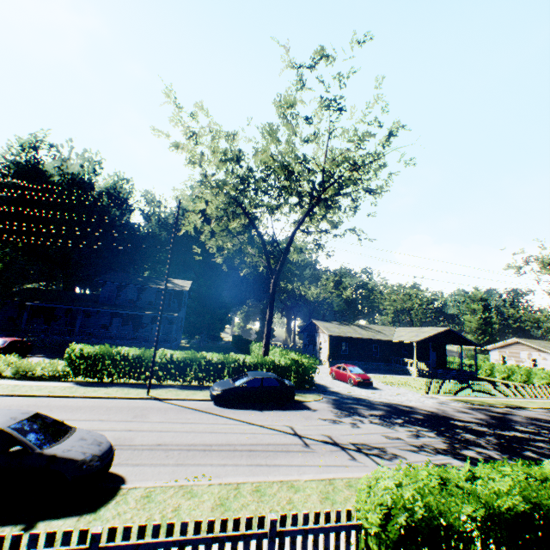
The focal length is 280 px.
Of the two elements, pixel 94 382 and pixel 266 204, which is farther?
pixel 266 204

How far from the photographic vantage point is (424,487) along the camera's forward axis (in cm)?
491

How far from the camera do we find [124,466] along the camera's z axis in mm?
7988

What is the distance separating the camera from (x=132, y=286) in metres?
36.7

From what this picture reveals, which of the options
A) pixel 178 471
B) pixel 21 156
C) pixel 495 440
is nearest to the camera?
pixel 178 471

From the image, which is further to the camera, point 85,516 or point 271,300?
point 271,300

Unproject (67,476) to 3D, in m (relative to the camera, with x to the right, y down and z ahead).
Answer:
(-4.62, 4.49, 6.12)

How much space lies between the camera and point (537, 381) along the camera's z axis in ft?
119

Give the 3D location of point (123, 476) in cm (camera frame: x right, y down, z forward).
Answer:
(-412, 547, 747)

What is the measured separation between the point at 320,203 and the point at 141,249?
47448 millimetres

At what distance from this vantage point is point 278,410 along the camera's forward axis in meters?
15.0

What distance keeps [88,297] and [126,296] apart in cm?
612

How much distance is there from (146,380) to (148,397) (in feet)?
11.8

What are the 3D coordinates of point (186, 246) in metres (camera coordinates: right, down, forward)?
(-19.14, -6.26, 59.75)

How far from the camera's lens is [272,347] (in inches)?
1312

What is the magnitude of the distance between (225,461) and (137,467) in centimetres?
258

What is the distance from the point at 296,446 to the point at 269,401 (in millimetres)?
5546

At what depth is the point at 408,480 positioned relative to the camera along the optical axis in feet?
16.4

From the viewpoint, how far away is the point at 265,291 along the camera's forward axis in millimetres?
65625

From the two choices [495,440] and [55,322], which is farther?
[55,322]

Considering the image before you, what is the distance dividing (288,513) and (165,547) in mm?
3427

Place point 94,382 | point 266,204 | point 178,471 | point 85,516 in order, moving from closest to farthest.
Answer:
point 85,516 → point 178,471 → point 94,382 → point 266,204

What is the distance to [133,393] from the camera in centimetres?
1563
